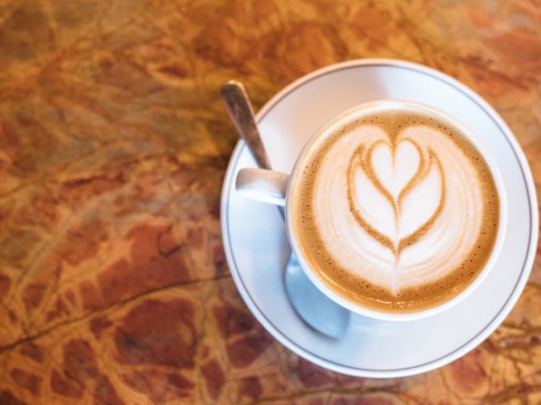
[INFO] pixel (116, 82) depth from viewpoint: 48 centimeters.
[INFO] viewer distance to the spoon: 44 centimeters.
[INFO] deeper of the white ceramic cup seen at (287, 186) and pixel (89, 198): Pixel (89, 198).
